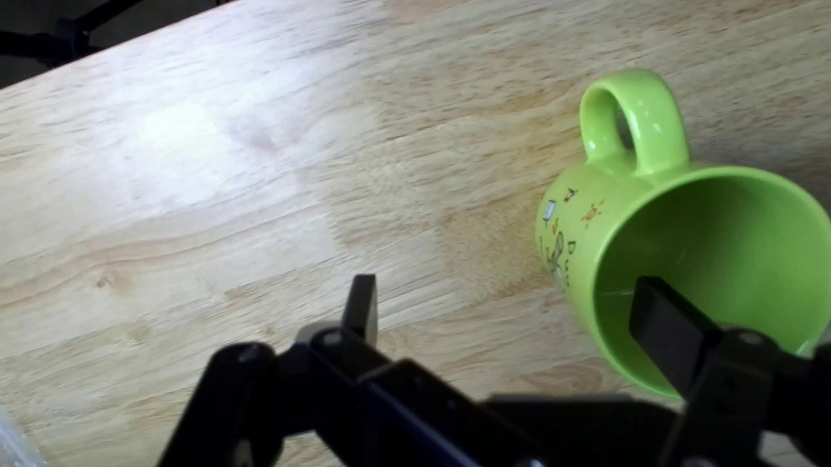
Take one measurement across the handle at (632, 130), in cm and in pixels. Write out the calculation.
Physical size: about 4.0 cm
Edges: (619, 72), (642, 174)
Size in the image = sqrt((642 - 619)^2 + (174 - 72)^2) = 105 px
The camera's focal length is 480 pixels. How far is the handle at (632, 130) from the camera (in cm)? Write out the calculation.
Distance = focal length * physical size / size in the image = 480 * 4.0 / 105 = 18.3 cm
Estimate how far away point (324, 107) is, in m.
0.245
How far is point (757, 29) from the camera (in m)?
0.228
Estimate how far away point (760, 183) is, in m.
0.156
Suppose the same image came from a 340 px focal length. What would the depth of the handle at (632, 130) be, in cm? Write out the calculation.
Distance = focal length * physical size / size in the image = 340 * 4.0 / 105 = 13.0 cm
